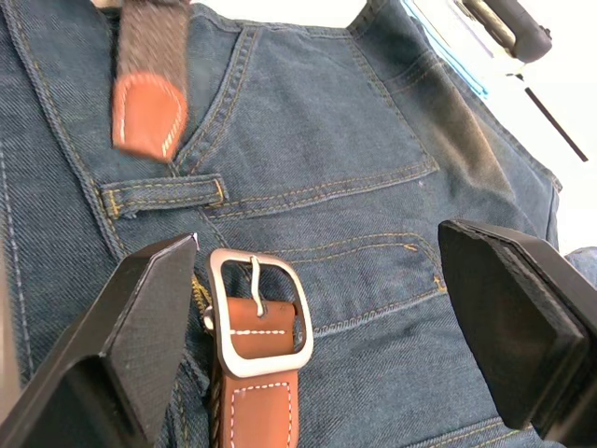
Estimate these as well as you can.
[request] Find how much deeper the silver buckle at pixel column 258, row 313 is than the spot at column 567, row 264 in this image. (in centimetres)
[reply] about 7.0 centimetres
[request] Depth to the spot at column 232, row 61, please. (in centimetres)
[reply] about 23.0 centimetres
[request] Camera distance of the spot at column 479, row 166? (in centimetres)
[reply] about 31.8 centimetres
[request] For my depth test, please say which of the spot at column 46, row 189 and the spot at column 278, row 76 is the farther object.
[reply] the spot at column 278, row 76
